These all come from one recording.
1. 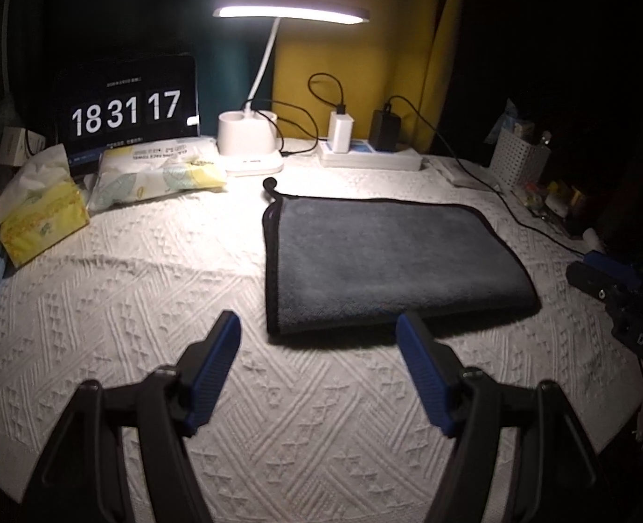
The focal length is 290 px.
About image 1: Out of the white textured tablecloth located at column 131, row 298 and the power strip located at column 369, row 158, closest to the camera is the white textured tablecloth.
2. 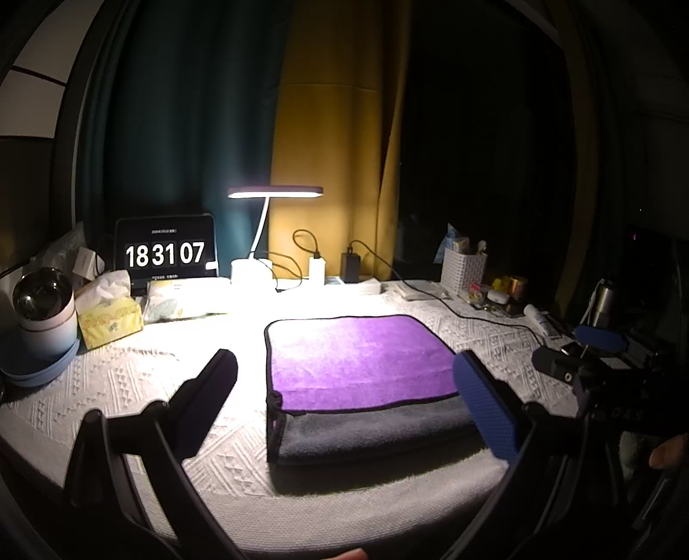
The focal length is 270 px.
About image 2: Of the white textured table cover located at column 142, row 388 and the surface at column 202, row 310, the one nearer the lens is the white textured table cover located at column 142, row 388.
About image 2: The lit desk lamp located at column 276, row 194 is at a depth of 0.400 meters.
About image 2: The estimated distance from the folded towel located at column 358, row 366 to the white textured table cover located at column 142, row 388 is 0.303 meters.
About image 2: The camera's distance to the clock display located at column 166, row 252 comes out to 0.484 meters.
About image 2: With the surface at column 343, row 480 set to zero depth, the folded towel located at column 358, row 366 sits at 0.174 meters.
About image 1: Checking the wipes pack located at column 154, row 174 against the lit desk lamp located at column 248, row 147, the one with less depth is the wipes pack.
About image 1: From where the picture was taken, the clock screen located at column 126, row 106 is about 0.318 meters away.
